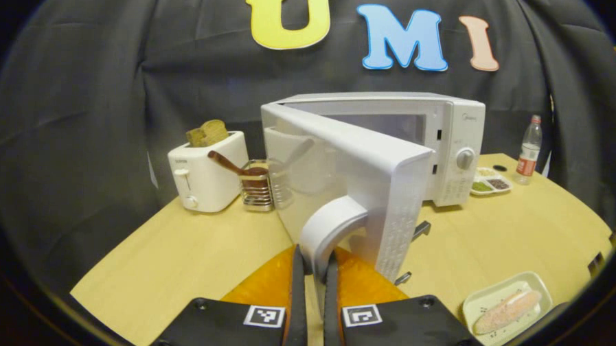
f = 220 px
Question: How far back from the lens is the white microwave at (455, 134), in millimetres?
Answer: about 347 millimetres

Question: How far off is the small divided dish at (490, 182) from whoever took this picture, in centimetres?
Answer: about 48.5 centimetres

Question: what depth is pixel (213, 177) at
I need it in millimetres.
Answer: about 471 millimetres

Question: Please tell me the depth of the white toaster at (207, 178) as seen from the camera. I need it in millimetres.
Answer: about 463 millimetres

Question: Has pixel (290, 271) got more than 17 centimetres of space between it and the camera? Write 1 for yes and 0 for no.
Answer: 0

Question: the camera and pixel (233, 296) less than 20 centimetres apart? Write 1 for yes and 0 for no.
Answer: 1

